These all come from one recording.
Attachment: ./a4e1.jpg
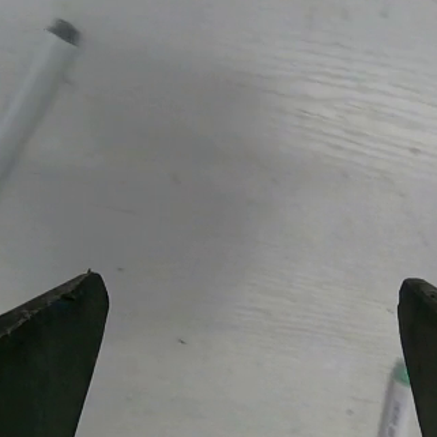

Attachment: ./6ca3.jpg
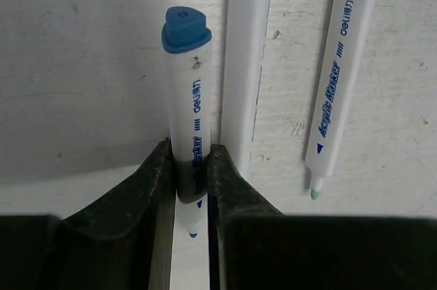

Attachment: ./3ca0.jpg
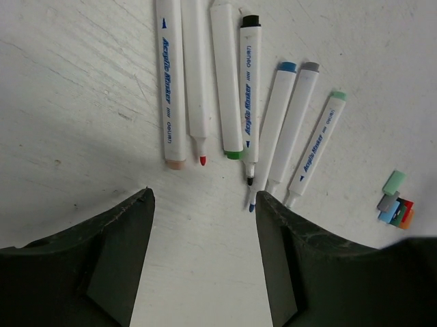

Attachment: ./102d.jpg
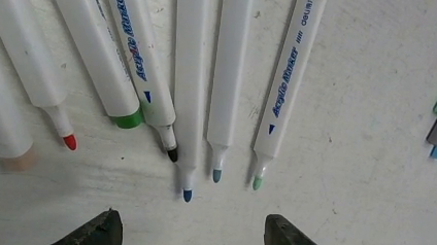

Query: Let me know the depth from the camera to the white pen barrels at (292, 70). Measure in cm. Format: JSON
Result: {"answer_cm": 19.1}
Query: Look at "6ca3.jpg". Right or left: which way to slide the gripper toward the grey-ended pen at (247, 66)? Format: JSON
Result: {"answer": "right"}
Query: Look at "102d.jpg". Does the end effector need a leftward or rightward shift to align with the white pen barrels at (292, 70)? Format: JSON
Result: {"answer": "right"}
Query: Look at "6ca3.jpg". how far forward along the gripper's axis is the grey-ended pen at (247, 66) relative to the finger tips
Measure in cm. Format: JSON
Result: {"answer_cm": 0.9}
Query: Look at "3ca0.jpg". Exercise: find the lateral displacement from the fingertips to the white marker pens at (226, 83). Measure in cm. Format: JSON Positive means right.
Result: {"right_cm": 1.3}
